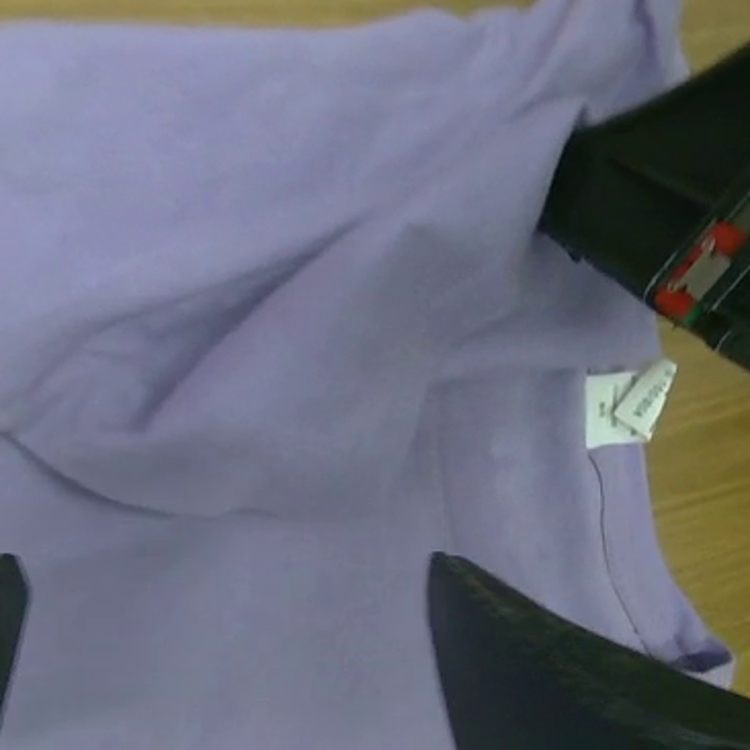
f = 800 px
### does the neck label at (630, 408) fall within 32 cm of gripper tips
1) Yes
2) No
1)

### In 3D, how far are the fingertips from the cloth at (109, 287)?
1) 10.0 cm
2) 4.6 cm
1)

